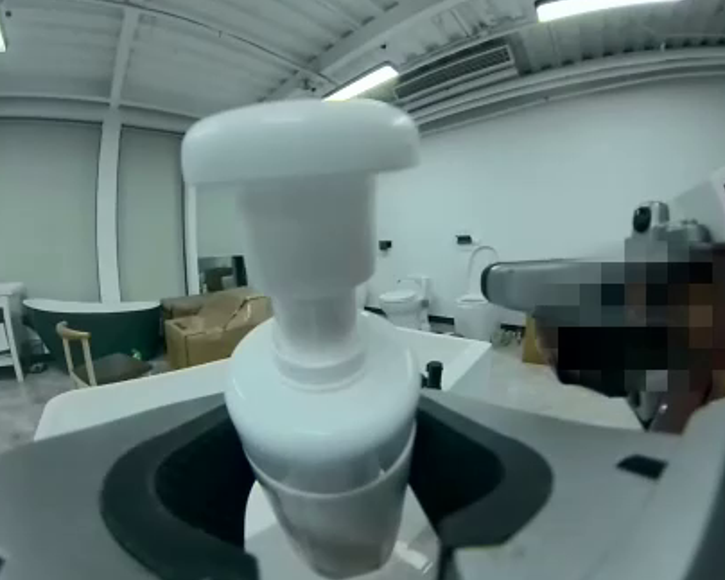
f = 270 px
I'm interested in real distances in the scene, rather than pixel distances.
As the crow flies, pixel (435, 243) to pixel (113, 343) is twelve feet.
Relative to the camera, pixel (104, 390) sits at a depth of two feet.
Relative to the camera, pixel (435, 243) is deeper than pixel (458, 43) by five feet.
The camera is separated from pixel (113, 343) by six feet.
Looking through the camera, pixel (96, 108) is about six feet away.
